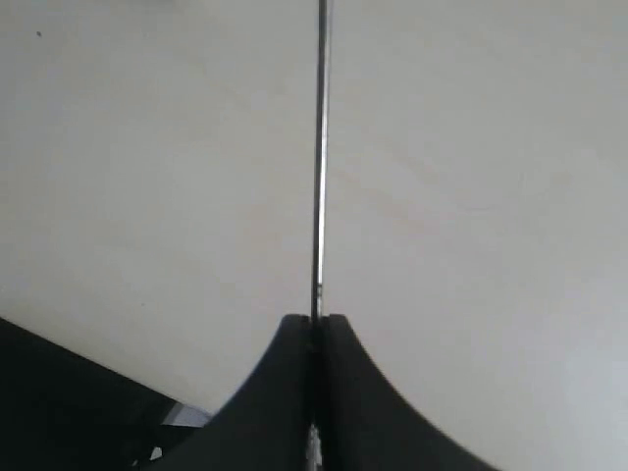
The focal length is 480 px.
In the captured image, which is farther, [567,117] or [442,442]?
[567,117]

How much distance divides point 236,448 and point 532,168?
299 mm

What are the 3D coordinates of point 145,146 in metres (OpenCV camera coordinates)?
(-0.104, -0.044, 0.303)

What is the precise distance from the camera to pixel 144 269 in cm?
30.4

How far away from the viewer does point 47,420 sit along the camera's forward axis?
11.96 inches

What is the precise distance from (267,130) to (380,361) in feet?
0.540

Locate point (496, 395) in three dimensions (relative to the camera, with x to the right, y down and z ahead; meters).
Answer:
(0.119, 0.116, 0.316)

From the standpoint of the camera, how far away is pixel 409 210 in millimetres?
311

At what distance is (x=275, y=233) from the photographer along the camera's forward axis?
0.308 meters

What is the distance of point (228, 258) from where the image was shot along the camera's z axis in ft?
1.005

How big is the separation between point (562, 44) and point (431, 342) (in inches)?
8.28

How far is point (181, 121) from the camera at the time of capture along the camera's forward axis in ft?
0.997

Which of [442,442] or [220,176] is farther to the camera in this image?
[220,176]

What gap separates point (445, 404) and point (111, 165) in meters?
0.261

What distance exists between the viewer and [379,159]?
0.310 meters

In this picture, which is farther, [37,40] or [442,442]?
[37,40]

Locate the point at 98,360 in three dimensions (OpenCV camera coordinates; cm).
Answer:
(-13.3, 9.0, 30.5)

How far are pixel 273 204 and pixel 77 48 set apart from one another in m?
0.154

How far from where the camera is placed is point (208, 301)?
0.306m

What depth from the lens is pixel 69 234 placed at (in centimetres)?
30.2

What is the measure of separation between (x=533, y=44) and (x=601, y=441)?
264 mm
